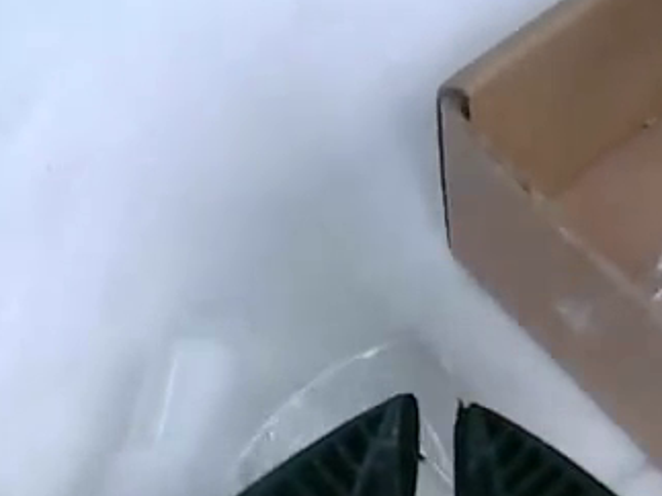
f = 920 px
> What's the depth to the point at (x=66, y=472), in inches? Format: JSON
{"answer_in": 6.4}
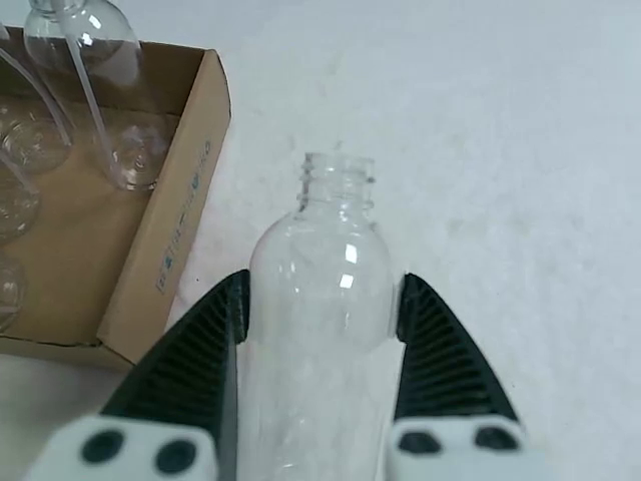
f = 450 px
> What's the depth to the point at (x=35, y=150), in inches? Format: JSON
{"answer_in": 10.7}
